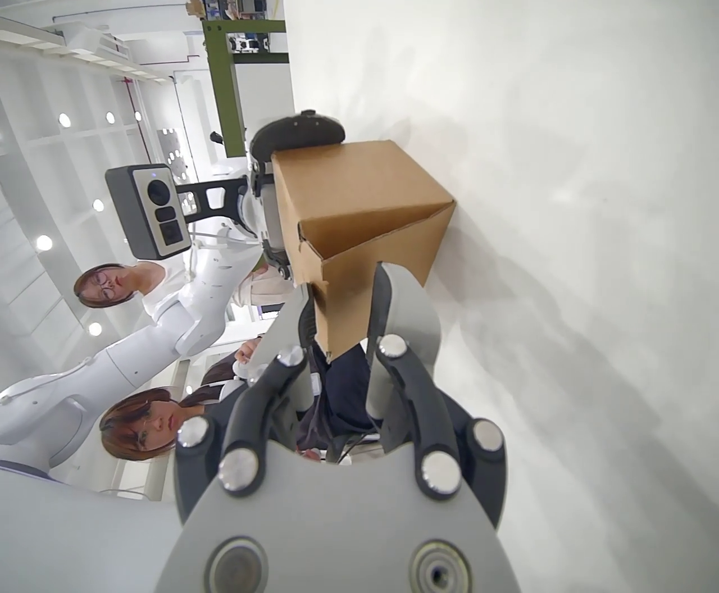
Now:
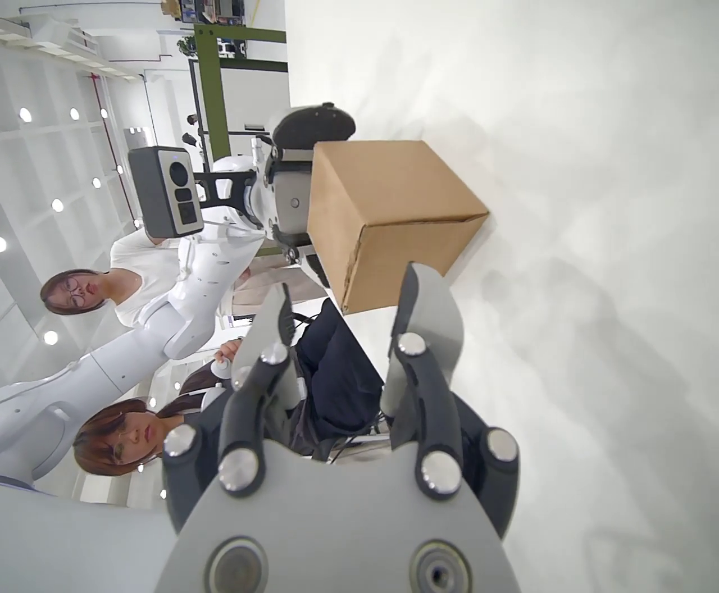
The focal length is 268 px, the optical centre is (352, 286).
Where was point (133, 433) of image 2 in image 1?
[157, 421]
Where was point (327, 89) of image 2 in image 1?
[323, 87]
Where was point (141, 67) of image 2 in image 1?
[170, 69]
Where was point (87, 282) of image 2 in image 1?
[116, 276]
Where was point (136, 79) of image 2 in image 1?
[167, 81]
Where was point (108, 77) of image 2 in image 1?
[140, 81]
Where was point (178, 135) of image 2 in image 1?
[207, 134]
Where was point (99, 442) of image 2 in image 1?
[125, 429]
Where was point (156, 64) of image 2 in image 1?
[185, 65]
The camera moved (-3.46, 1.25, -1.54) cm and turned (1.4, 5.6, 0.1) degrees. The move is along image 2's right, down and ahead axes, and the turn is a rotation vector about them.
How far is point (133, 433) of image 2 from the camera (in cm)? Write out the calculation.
In image 1: (157, 421)
Lens distortion: too large to triangulate
Depth by eye ≈ 67.2 cm
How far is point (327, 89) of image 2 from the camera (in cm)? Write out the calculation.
In image 1: (323, 87)
Lens distortion: too large to triangulate
Depth by eye ≈ 33.1 cm
